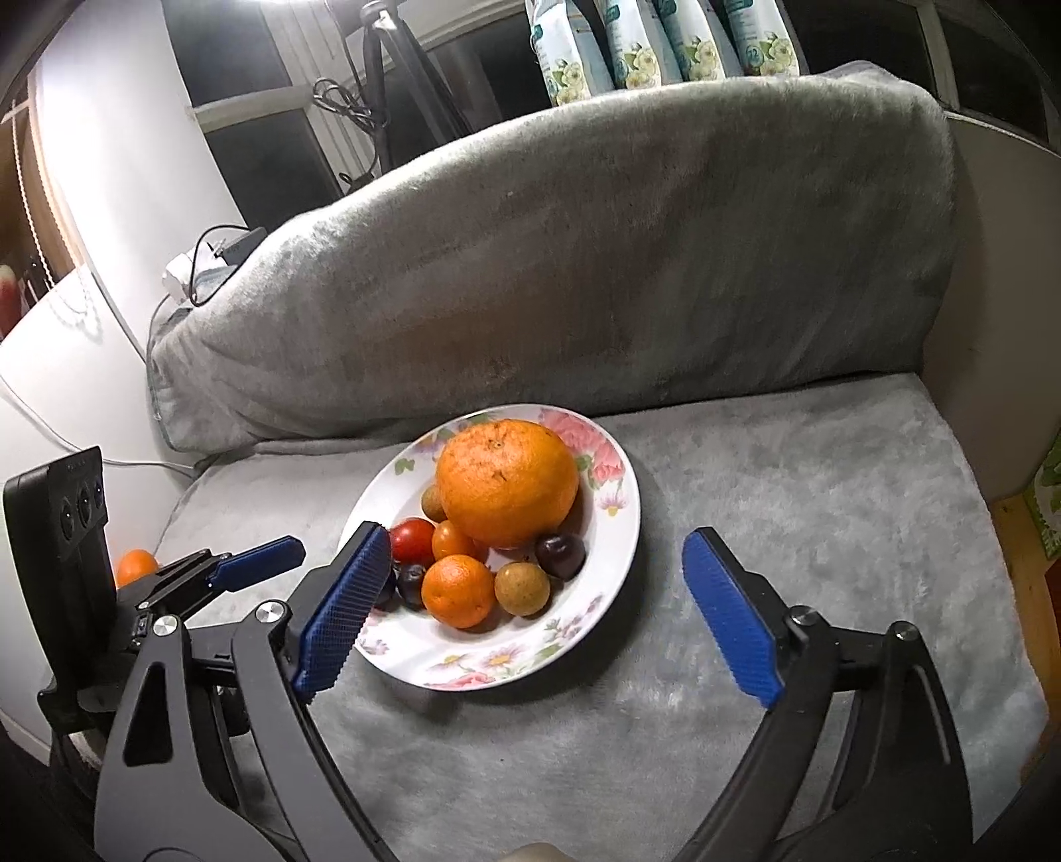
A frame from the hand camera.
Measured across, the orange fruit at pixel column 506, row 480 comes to 70 millimetres.
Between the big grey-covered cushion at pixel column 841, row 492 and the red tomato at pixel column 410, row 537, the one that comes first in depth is the big grey-covered cushion.
